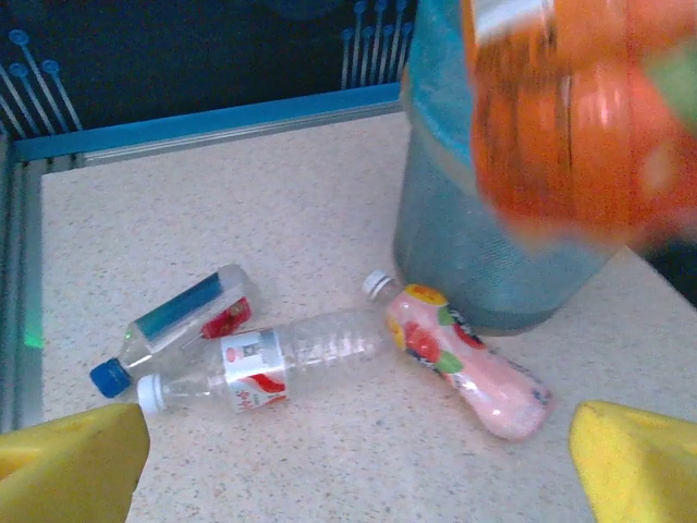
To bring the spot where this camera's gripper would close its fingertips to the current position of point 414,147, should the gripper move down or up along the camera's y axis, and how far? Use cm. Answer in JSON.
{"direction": "up", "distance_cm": 14.4}

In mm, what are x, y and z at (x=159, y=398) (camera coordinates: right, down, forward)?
(-159, 110, 354)

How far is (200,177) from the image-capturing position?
0.580 metres

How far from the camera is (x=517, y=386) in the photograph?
37.0cm

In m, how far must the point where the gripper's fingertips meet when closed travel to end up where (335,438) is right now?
0.317

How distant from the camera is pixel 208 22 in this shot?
594mm

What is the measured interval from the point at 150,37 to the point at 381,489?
0.627 m

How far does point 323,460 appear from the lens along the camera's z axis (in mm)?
374

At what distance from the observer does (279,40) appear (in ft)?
2.143

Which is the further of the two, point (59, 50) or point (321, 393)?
point (59, 50)

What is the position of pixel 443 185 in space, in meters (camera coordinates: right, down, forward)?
(0.077, -0.066, 0.350)

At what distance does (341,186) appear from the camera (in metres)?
0.592

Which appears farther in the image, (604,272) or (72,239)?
(604,272)

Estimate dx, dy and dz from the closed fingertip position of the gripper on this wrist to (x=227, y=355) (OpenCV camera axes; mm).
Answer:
(-105, 41, 267)

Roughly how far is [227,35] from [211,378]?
0.508 meters

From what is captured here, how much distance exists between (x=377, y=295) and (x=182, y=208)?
283mm

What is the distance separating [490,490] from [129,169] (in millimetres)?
575

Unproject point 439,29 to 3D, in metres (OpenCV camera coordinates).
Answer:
(0.058, -0.154, 0.276)

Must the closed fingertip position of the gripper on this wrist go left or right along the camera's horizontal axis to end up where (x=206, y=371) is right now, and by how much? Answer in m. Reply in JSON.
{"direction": "left", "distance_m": 0.122}

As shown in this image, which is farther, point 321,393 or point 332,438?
point 321,393

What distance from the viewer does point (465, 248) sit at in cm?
37.5

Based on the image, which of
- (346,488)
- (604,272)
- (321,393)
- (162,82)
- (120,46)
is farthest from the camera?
(162,82)

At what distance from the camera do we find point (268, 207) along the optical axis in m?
0.556

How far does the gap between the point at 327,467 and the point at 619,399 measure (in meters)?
0.306

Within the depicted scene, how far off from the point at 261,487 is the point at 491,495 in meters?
0.198

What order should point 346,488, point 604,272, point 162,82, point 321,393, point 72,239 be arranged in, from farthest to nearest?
point 162,82, point 604,272, point 72,239, point 321,393, point 346,488

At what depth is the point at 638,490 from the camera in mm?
72
